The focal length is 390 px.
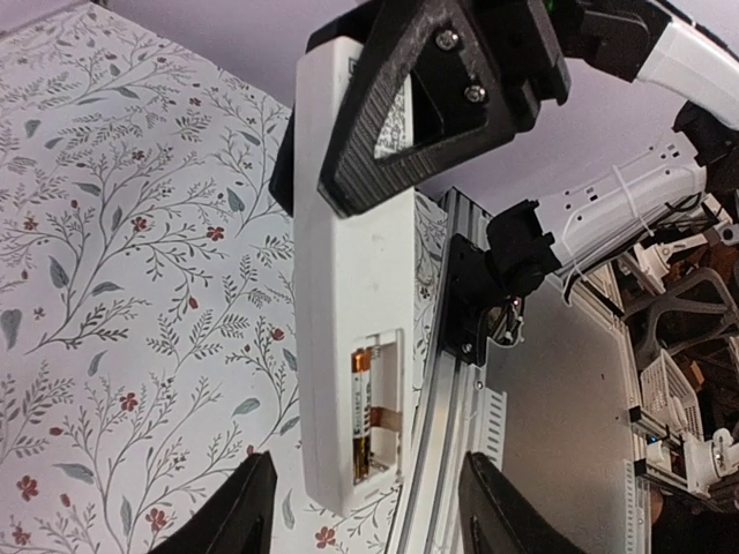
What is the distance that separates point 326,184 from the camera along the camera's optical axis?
0.095 metres

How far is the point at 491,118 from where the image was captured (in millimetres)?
124

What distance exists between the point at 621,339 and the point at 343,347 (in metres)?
0.868

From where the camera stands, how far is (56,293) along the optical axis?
24.8 cm

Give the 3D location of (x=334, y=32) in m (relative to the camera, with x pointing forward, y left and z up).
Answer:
(0.118, 0.011, 0.081)

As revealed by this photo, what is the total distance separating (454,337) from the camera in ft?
1.462

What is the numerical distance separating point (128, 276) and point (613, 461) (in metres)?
0.714

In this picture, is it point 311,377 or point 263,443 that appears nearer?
point 311,377

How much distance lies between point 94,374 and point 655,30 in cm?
44.7

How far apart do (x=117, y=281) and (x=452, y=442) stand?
0.354 metres

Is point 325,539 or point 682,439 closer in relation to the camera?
point 325,539

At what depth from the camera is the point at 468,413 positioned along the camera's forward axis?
1.336 ft

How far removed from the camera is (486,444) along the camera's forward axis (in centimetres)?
39.8

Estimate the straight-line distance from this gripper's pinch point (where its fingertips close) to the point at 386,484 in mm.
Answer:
38

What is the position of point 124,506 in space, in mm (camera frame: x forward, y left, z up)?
(203, 167, -162)

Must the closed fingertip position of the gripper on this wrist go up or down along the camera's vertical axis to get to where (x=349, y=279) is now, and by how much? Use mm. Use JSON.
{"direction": "up", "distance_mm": 50}

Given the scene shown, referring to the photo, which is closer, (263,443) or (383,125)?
(383,125)

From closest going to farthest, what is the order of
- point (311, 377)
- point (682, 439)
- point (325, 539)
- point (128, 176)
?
1. point (311, 377)
2. point (325, 539)
3. point (128, 176)
4. point (682, 439)

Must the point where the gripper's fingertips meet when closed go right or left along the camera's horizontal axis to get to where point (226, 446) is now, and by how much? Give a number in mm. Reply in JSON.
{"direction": "left", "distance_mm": 107}

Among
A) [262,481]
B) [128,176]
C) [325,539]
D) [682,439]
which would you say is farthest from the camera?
[682,439]

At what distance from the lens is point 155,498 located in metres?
0.219

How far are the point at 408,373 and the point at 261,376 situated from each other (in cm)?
22.1

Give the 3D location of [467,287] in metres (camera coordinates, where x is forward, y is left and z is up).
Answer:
(0.480, -0.125, -0.021)

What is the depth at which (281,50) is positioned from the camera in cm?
52.9

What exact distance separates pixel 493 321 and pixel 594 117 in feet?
1.206

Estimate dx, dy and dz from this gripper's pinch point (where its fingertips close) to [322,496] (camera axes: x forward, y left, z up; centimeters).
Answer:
(1.9, 1.4, -2.0)

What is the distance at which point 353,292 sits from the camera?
107 millimetres
